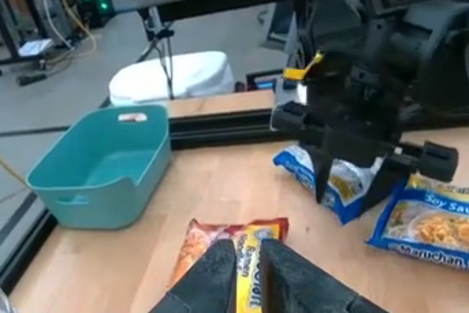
Question: With 5 inches more along my pointing direction, would I still be short of the blue-yellow packet at (464, 224)?
a) Yes
b) No
Answer: a

Question: Left or right: where is the blue-yellow packet at (464, 224) relative to the jaws?
a) right
b) left
Answer: a

